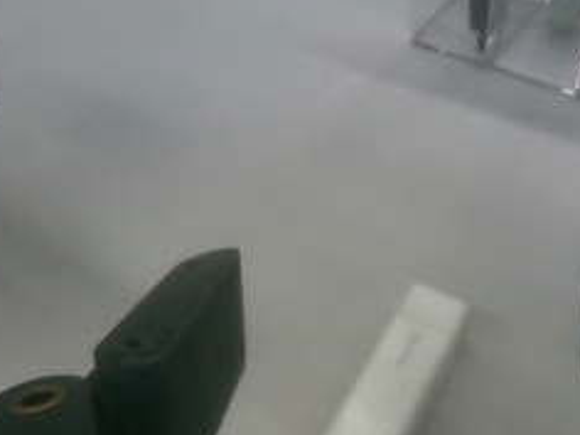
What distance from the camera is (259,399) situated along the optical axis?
162mm

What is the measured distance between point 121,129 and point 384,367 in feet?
0.571

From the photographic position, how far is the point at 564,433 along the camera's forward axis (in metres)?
0.136

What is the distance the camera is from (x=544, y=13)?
0.196 metres

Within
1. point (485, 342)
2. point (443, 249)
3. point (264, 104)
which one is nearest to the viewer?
point (485, 342)

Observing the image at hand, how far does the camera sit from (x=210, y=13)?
0.998ft

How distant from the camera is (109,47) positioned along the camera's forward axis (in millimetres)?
301

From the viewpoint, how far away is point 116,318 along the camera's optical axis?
7.58 inches

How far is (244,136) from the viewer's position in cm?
23.7

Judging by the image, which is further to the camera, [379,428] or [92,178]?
[92,178]

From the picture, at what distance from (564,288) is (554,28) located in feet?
0.340

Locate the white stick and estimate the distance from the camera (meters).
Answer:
(377, 423), 0.128 meters

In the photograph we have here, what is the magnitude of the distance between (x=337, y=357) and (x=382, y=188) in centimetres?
7.0

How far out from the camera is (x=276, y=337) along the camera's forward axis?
0.571 ft

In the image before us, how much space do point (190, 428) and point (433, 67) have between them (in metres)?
0.210

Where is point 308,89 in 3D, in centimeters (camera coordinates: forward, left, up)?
(24.9, -0.9, 5.8)

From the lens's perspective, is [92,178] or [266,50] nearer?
[92,178]

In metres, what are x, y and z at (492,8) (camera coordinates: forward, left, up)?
(0.210, -0.082, 0.085)
